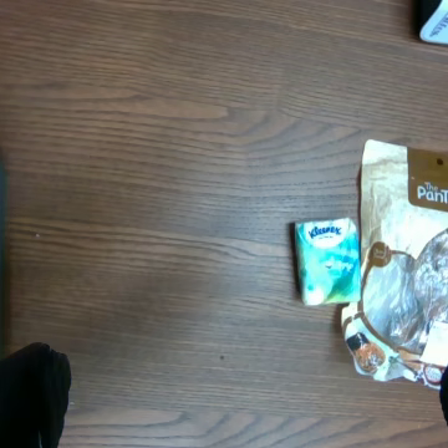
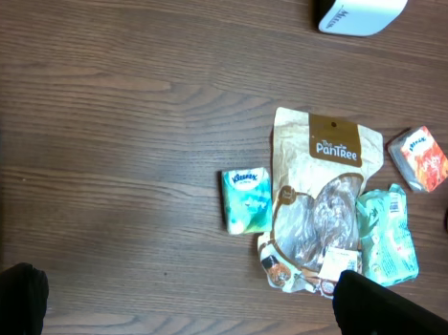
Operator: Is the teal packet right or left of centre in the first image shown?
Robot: right
